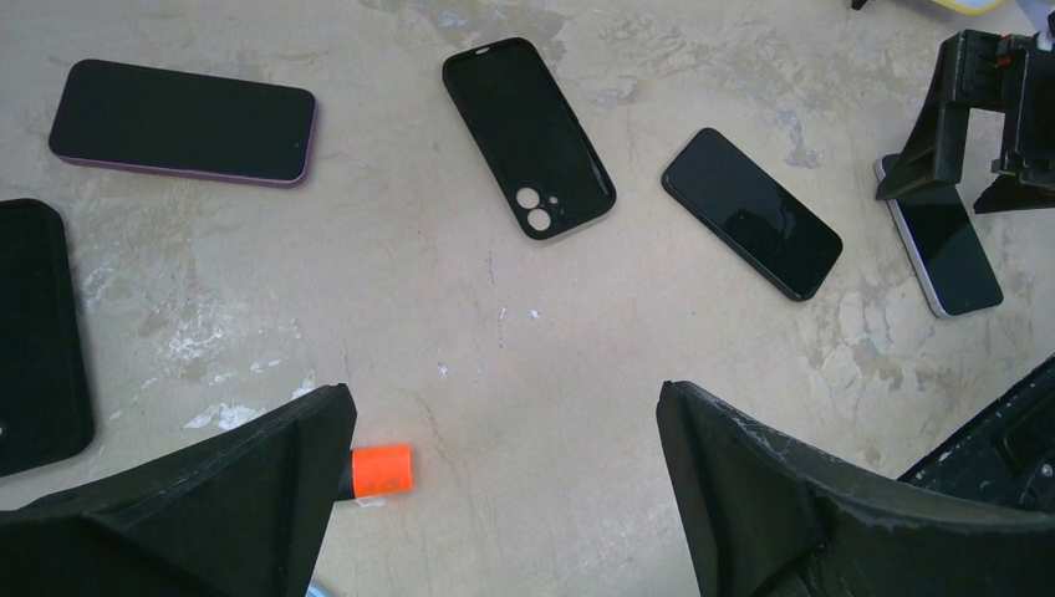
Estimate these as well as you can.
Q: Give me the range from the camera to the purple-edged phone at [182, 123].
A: 335 millimetres
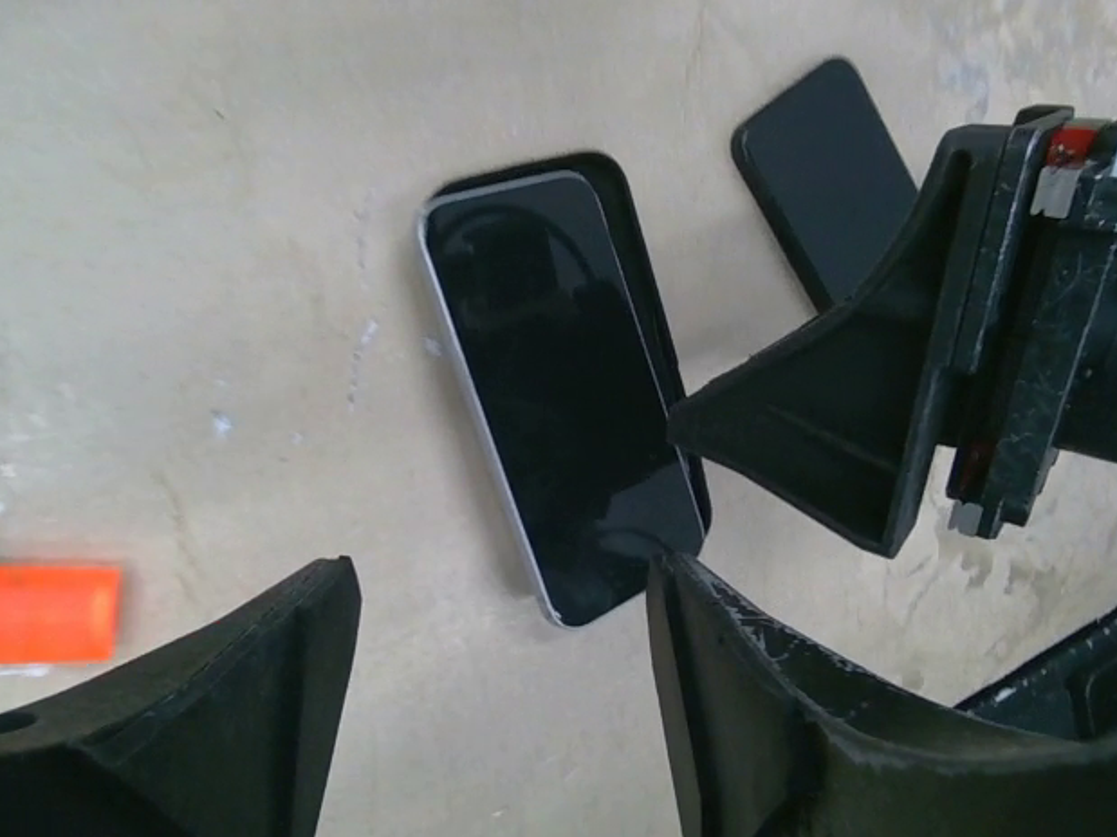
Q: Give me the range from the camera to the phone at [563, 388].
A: 270 millimetres
